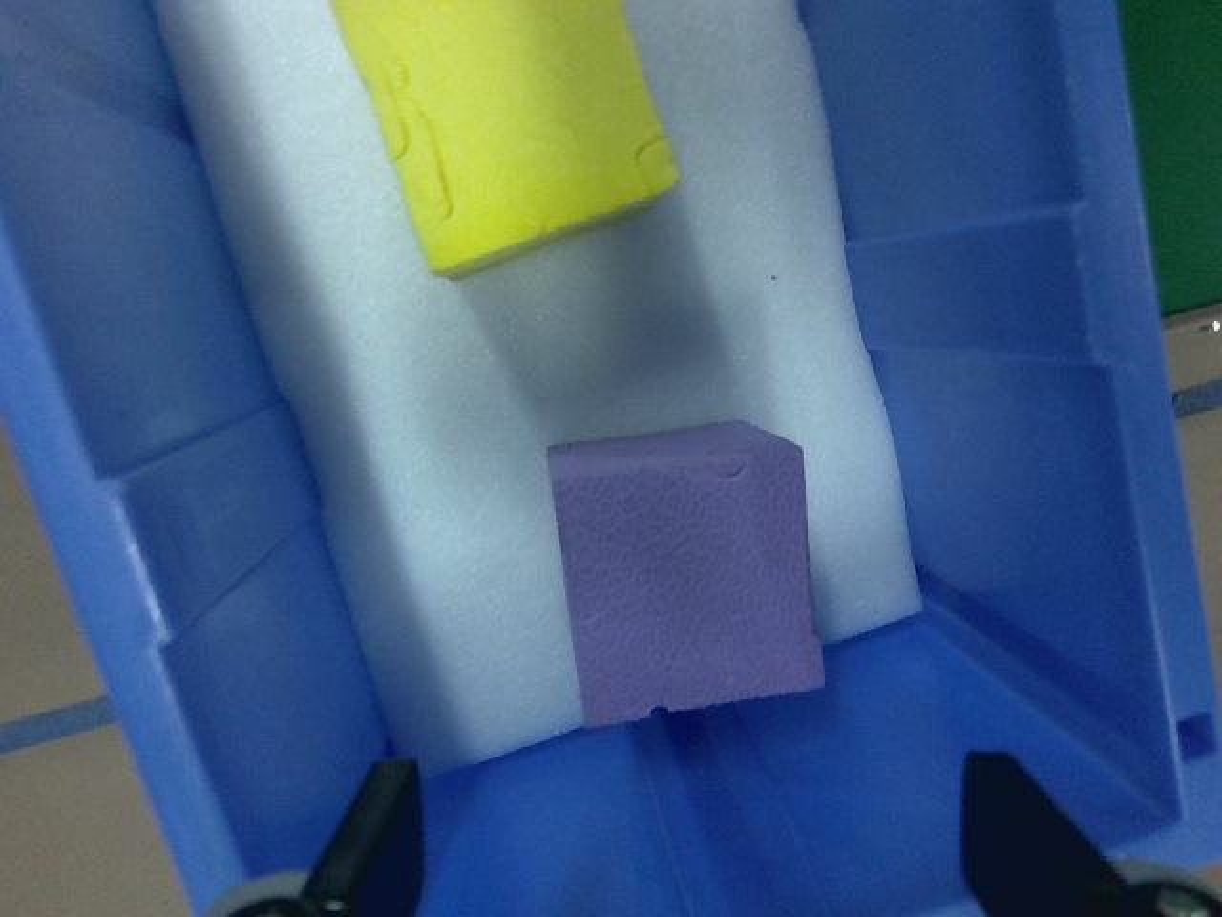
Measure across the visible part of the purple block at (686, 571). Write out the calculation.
Actual span ≈ 5.7 cm
Endpoints: (567, 587), (809, 555)
Span in the image = √((809 − 567)² + (587 − 555)²) = 244 px
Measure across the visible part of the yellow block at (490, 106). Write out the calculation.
Actual span ≈ 5.7 cm
Endpoints: (385, 142), (638, 57)
Span in the image = √((638 − 385)² + (142 − 57)²) = 267 px
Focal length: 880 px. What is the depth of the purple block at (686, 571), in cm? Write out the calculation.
Distance from the camera = focal length × actual span / span in the image = 880 × 5.7 / 244 = 20.6 cm
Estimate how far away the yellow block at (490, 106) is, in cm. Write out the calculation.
Distance from the camera = focal length × actual span / span in the image = 880 × 5.7 / 267 = 18.8 cm
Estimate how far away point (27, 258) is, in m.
0.15
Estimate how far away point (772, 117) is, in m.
0.25
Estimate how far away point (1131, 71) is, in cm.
22.6
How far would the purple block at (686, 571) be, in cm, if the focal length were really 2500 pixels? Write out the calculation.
Distance from the camera = focal length × actual span / span in the image = 2500 × 5.7 / 244 = 58.4 cm
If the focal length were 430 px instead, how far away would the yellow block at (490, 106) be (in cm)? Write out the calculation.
Distance from the camera = focal length × actual span / span in the image = 430 × 5.7 / 267 = 9.2 cm
